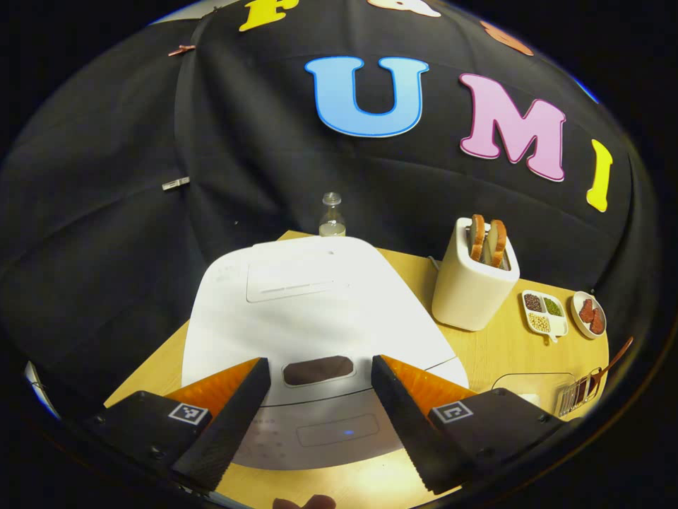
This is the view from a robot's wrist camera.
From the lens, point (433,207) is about 23 in away.
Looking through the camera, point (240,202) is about 28 in away.
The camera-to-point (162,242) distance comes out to 25 in.
